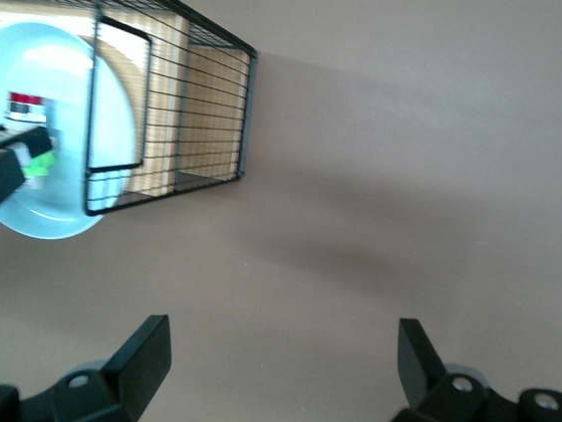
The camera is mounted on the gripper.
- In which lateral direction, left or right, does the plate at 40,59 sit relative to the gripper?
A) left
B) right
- A
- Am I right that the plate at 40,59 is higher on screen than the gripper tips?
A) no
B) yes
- B
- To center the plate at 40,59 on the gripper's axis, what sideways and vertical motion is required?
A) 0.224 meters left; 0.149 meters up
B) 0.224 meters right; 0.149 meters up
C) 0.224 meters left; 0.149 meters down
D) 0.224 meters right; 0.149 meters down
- A
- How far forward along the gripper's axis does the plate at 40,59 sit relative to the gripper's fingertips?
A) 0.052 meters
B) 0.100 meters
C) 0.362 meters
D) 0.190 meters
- D
